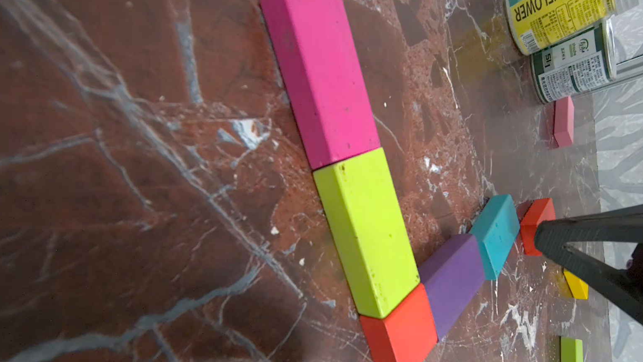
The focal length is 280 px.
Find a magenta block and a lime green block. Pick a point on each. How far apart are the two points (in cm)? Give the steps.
Magenta block: at (301, 2), depth ≈ 9.5 cm
Lime green block: at (354, 183), depth ≈ 10.5 cm
Difference across the image ≈ 5.9 cm
Depth difference = 10.5 − 9.5 = 1.0 cm
Straight-line distance = √(difference across the image² + depth difference²) = √(5.9² + 1.0²) = 6.0 cm
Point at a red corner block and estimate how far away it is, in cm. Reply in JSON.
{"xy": [401, 335], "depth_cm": 11.7}
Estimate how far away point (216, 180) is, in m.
0.088
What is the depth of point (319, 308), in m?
0.109
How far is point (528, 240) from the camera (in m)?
0.256
